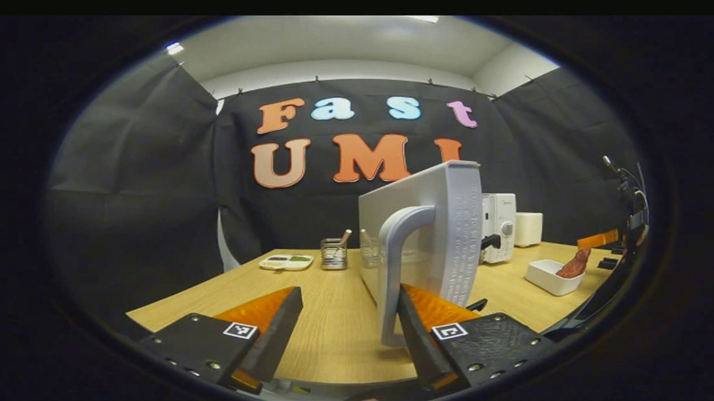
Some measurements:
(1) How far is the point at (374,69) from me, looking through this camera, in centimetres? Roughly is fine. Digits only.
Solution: 123
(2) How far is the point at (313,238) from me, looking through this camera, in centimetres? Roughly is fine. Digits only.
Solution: 100
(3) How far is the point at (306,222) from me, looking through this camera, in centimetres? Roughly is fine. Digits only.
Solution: 100
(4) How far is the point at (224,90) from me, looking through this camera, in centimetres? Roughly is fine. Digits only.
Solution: 114
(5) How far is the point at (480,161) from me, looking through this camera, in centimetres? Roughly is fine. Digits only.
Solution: 88
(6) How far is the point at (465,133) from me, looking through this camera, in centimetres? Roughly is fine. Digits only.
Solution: 92
